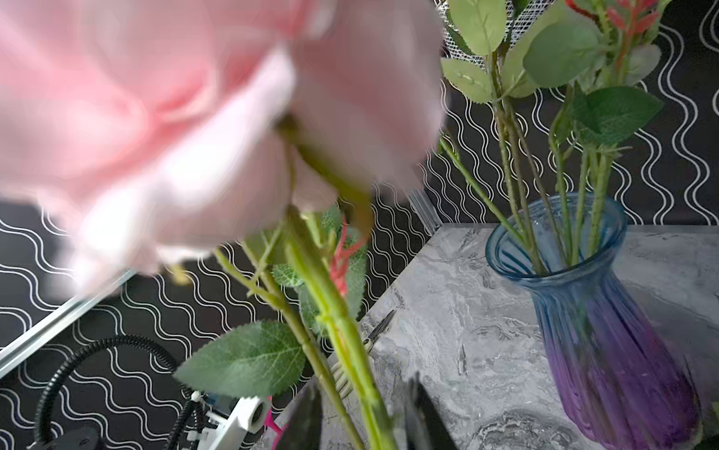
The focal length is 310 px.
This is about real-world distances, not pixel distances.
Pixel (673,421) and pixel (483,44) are 32 cm apart.
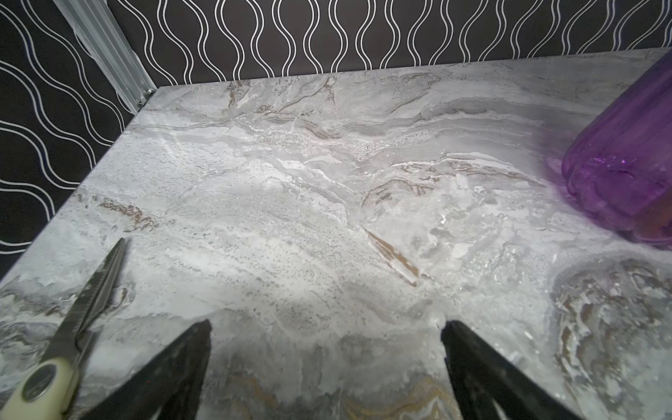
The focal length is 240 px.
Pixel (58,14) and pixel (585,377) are 58 cm apart.
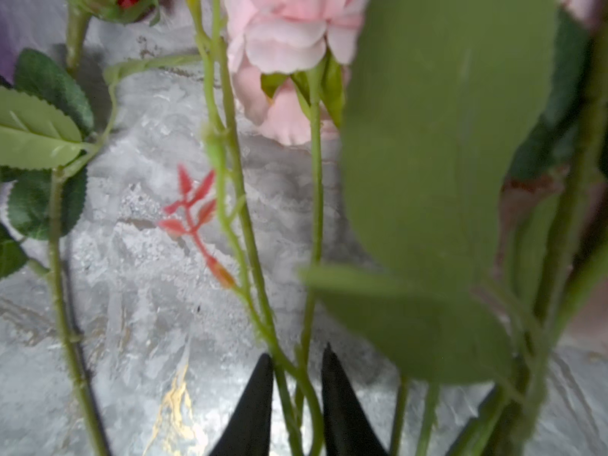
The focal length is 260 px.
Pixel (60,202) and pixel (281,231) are 10 cm apart.
